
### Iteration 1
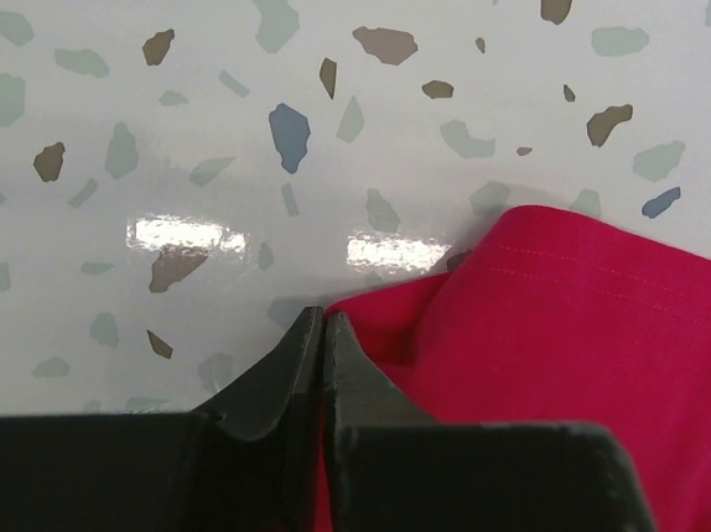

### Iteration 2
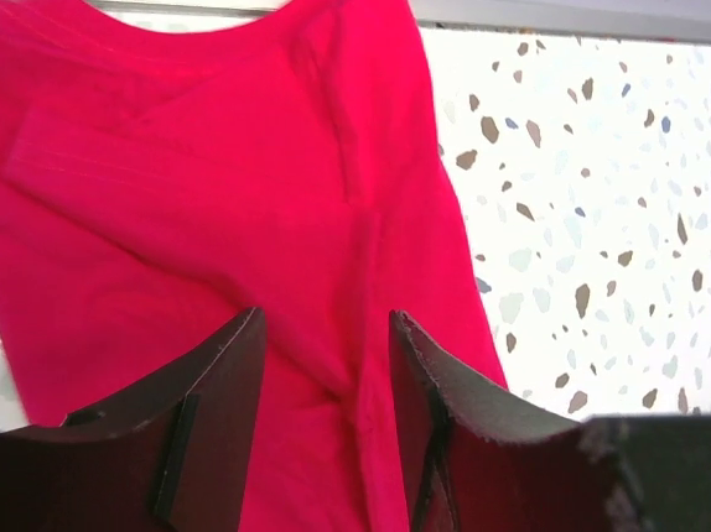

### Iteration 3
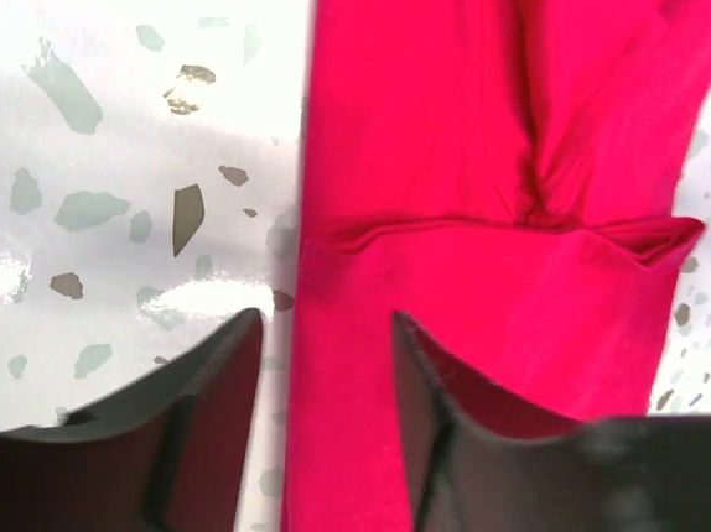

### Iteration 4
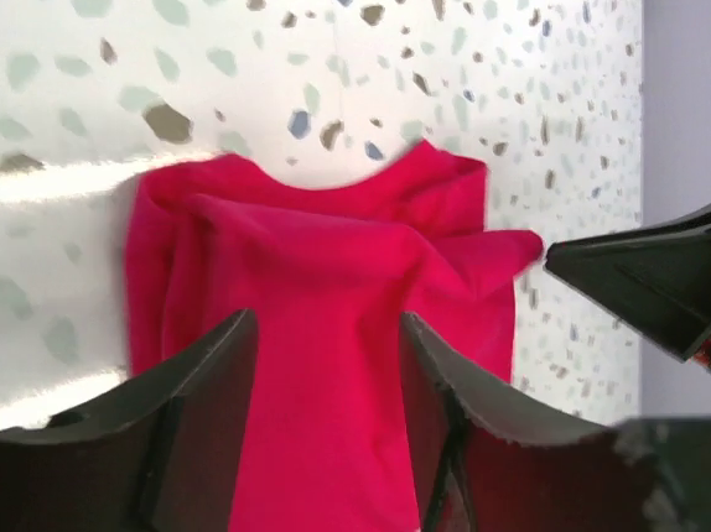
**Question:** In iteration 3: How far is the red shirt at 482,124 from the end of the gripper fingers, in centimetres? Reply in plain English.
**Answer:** 11.9 cm, roughly.

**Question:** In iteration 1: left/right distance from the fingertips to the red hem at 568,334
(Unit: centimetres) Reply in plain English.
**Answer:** Best guess: 7.7 cm to the right.

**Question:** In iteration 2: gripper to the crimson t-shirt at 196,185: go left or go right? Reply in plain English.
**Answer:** I'm going with left.

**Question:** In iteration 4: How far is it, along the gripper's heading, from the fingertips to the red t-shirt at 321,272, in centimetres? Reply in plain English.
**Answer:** Roughly 6.8 cm ahead of the tips.

